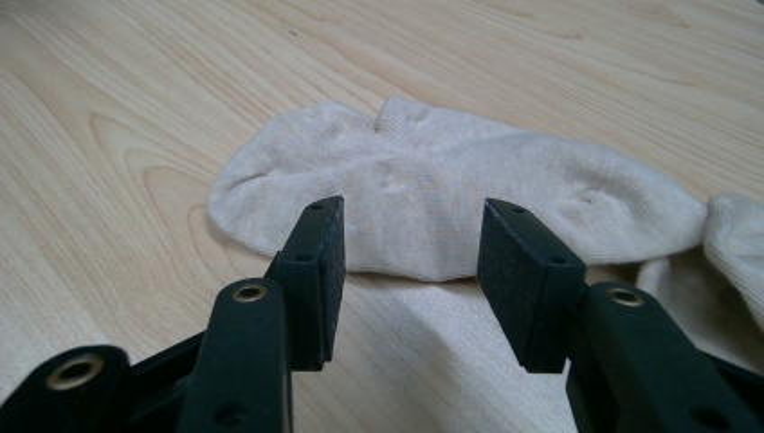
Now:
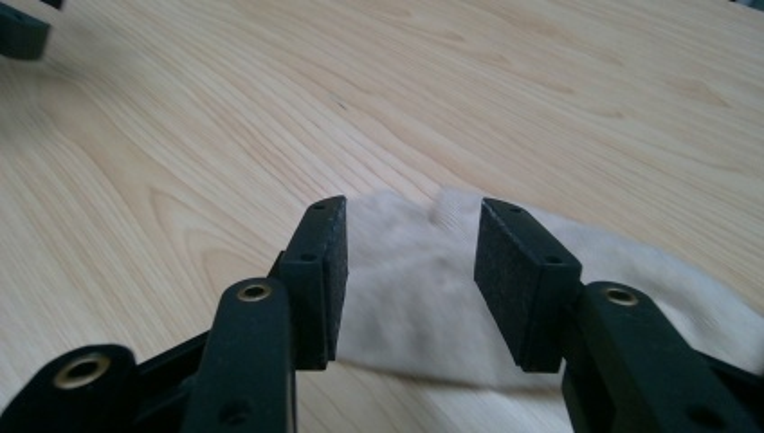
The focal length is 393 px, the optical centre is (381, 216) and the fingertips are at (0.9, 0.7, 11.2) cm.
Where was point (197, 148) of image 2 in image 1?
[140, 75]
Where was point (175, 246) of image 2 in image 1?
[115, 164]
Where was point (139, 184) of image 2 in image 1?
[78, 110]
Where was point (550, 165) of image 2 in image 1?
[504, 82]
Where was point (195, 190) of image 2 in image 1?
[137, 113]
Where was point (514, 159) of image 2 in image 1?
[468, 78]
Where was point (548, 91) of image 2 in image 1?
[507, 16]
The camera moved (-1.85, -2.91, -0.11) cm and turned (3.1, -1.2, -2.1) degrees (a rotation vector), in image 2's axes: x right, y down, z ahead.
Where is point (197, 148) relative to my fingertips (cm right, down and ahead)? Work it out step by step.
In image 1: (140, 75)
Lens distortion: small
Without the rotation = (140, 75) rotated by (-3.1, 1.2, 2.1) degrees = (160, 92)
Parallax in y = 92 - 148 = -56 px
Pixels from centre = 92 - 216 = -124 px
Depth = (focal length * move down - pixels from centre * move ahead) / parallax = (393 * (-2.91) - (-124) * (-0.11)) / (-56) = (-1143.63 - 13.64) / (-56) = -1157.27 / (-56) = 20.7 cm
Right of the camera = (x - centre x) * depth / focal length = (197 - 381) * 20.7 / 393 = -9.7 cm
Down from the camera = (y - centre y) * depth / focal length = (148 - 216) * 20.7 / 393 = -3.6 cm
Offset = (right, down, depth) - fingertips = (-9.7, -3.6, 20.7) - (0.9, 0.7, 11.2) = (-10.6, -4.3, 9.5) cm
If I closed now, would that point be between the fingertips? no
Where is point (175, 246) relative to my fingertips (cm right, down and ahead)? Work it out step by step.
In image 1: (115, 164)
Lens distortion: small
Without the rotation = (115, 164) rotated by (-3.1, 1.2, 2.1) degrees = (130, 177)
Parallax in y = 177 - 246 = -69 px
Pixels from centre = 177 - 216 = -39 px
Depth = (focal length * move down - pixels from centre * move ahead) / parallax = (393 * (-2.91) - (-39) * (-0.11)) / (-69) = (-1143.63 - 4.29) / (-69) = -1147.92 / (-69) = 16.6 cm
Right of the camera = (x - centre x) * depth / focal length = (175 - 381) * 16.6 / 393 = -8.7 cm
Down from the camera = (y - centre y) * depth / focal length = (246 - 216) * 16.6 / 393 = 1.3 cm
Offset = (right, down, depth) - fingertips = (-8.7, 1.3, 16.6) - (0.9, 0.7, 11.2) = (-9.6, 0.6, 5.4) cm
If I closed now, would that point be between the fingertips? no
